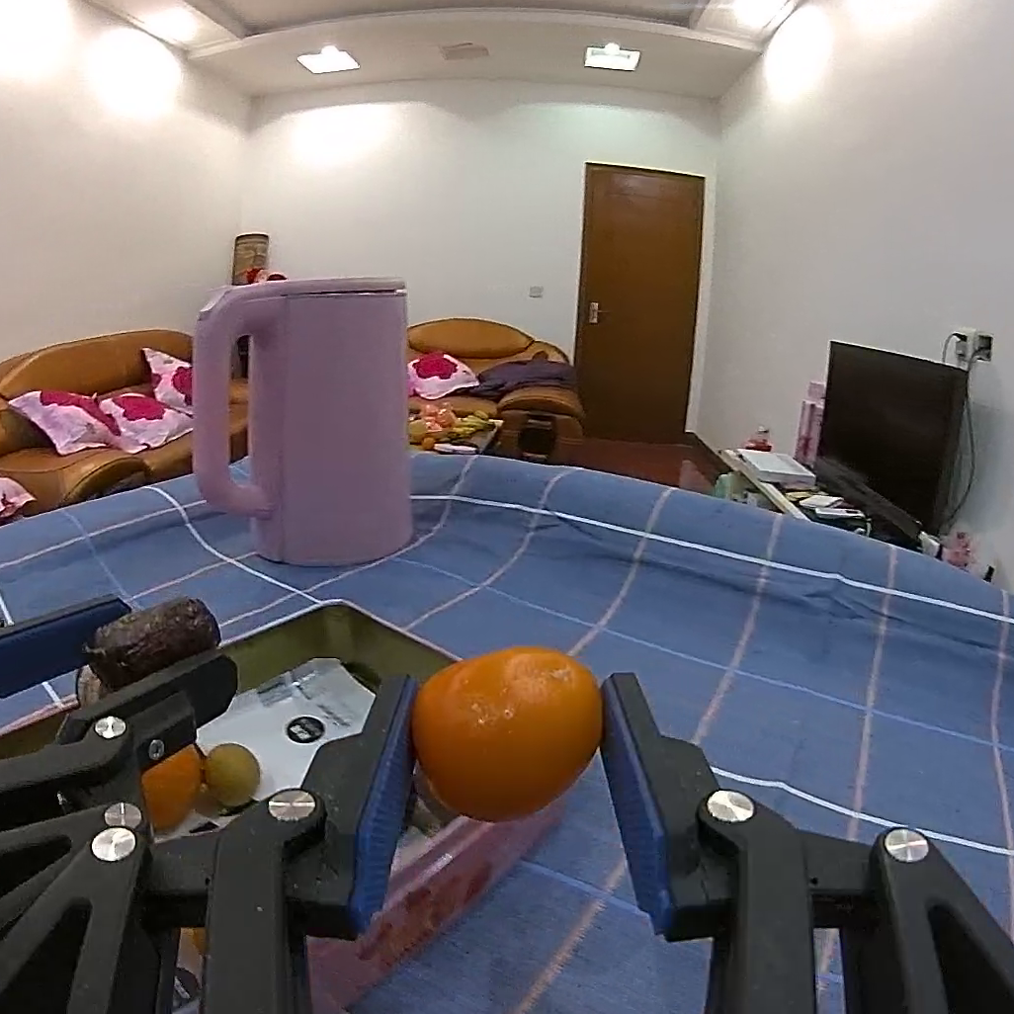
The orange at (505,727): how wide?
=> 3.5 cm
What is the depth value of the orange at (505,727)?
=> 10.2 cm
